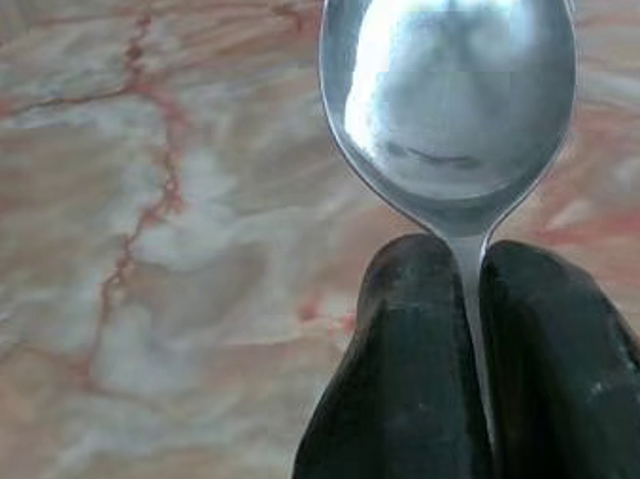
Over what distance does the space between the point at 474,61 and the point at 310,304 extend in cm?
19.8

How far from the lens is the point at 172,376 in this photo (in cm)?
28.7

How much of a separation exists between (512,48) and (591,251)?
20.3 centimetres

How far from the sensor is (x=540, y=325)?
0.240 feet

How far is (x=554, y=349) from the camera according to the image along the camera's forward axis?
0.229ft

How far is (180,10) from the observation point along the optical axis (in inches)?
28.12

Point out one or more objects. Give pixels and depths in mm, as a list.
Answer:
- silver spoon (448, 65): 118 mm

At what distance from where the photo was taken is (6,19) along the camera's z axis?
1.081 metres

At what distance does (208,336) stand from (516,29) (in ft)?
0.691

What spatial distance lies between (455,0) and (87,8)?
720 millimetres

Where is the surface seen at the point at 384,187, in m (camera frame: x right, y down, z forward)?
(0.010, -0.008, 0.120)

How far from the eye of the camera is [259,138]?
0.446 metres

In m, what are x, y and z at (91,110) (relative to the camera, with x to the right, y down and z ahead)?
(-0.155, -0.088, 0.536)

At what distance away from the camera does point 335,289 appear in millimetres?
312

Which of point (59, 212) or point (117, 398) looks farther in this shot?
point (59, 212)

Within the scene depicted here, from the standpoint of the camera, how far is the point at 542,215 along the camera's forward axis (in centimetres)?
32.9

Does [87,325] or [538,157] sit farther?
[87,325]

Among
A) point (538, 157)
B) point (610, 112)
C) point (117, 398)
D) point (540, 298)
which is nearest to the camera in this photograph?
point (540, 298)
